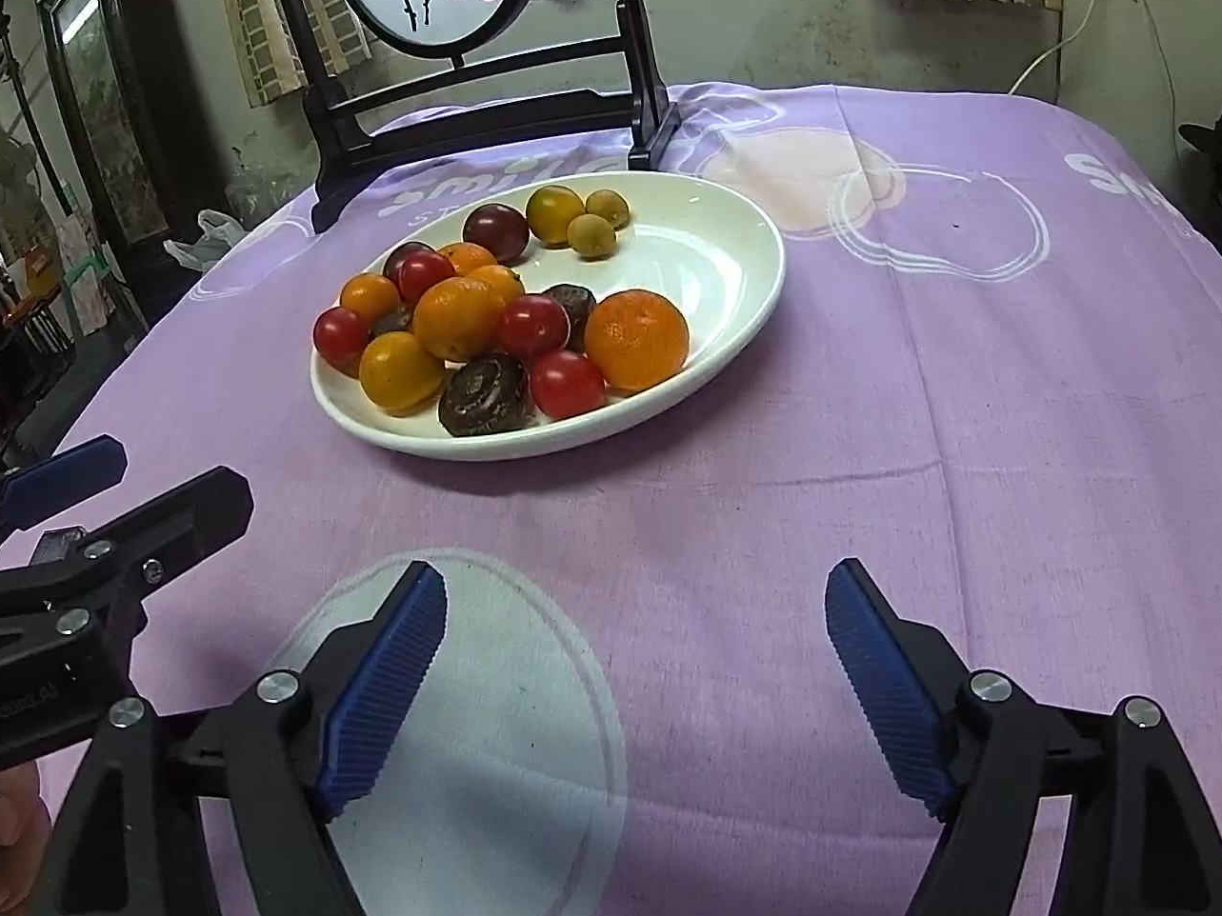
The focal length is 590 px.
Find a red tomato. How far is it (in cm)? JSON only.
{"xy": [568, 386], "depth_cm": 22.9}
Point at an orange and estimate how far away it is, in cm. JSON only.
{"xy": [636, 334], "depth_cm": 23.4}
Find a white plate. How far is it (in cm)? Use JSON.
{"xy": [700, 244], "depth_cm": 33.0}
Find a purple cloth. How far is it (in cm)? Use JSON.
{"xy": [1007, 386], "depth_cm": 22.2}
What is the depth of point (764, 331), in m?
0.28
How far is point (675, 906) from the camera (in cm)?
11.8
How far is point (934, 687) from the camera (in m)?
0.07
